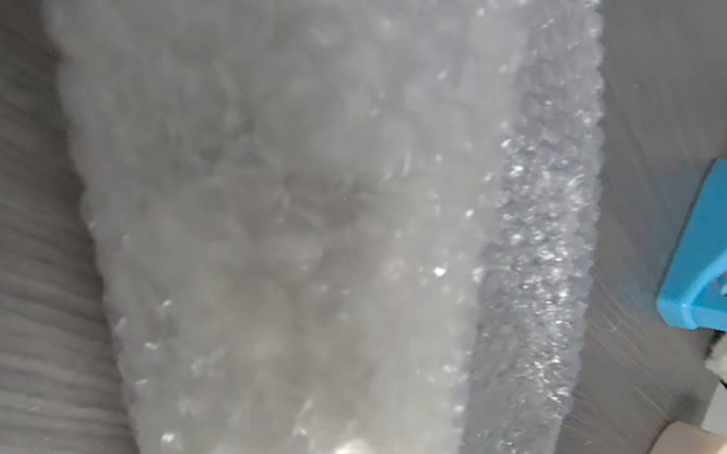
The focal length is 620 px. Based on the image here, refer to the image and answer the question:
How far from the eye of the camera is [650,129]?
14.14 inches

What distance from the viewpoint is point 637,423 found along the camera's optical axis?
48.2cm

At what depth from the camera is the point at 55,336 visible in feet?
0.391

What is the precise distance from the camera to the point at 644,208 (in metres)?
0.383

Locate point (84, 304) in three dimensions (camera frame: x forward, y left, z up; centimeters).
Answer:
(12.3, 6.0, -1.5)

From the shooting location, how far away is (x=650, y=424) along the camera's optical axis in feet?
1.676

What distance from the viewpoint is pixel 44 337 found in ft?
0.385

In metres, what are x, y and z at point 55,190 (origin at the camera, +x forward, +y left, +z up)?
(0.114, 0.060, 0.007)

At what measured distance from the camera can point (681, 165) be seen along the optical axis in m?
0.414

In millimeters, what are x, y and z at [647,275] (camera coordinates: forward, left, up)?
(415, -166, -31)

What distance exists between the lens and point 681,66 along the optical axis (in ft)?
1.227

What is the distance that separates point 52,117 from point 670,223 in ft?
1.290

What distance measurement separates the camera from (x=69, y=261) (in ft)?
0.389
